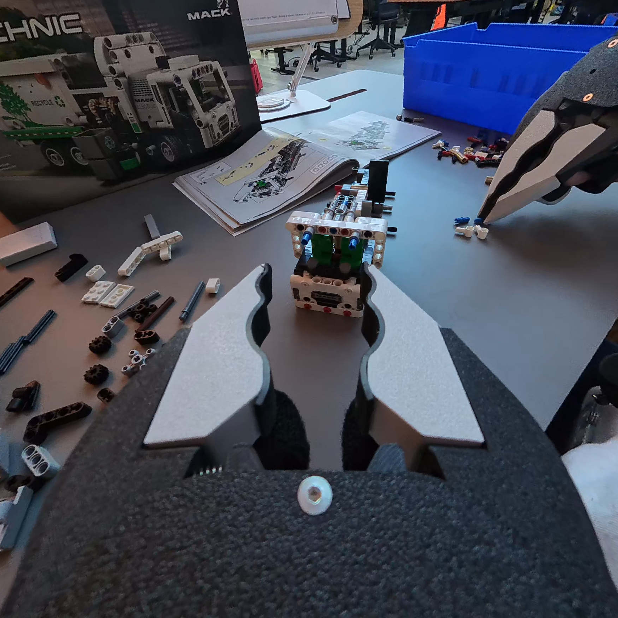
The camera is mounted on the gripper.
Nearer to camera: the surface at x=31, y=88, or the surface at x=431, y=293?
Of the surface at x=31, y=88 and the surface at x=431, y=293, the one in front from the camera's view is the surface at x=431, y=293.
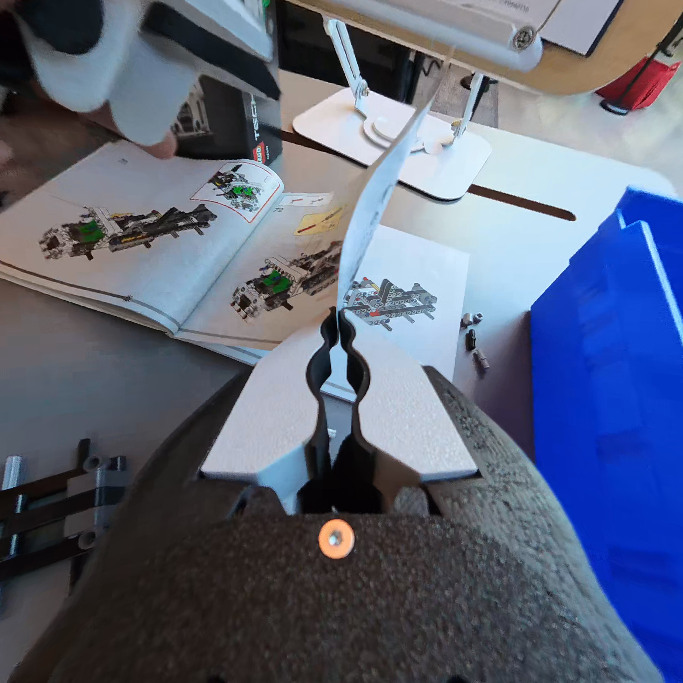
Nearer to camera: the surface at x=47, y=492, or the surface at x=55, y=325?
Of the surface at x=47, y=492 and the surface at x=55, y=325, the one in front from the camera's view is the surface at x=47, y=492.
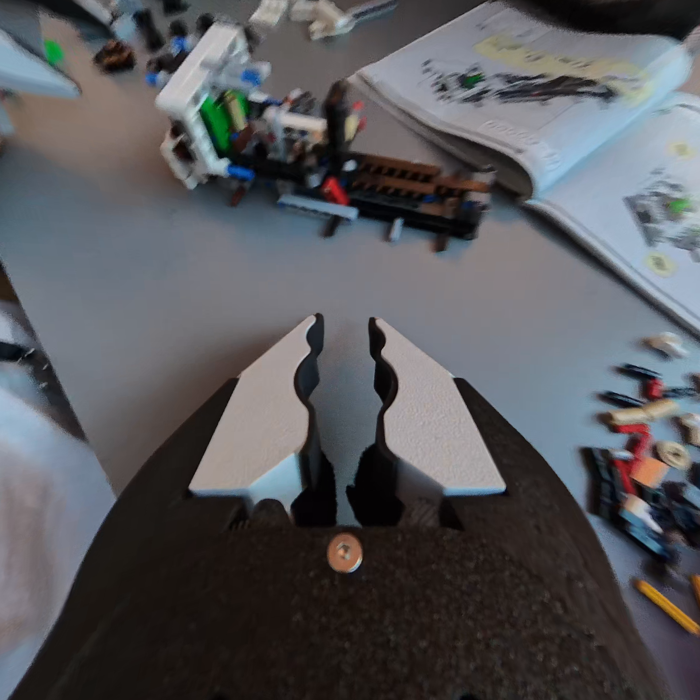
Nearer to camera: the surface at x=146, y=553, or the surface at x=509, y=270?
Of the surface at x=146, y=553 and the surface at x=509, y=270, the one in front from the camera's view is the surface at x=146, y=553.
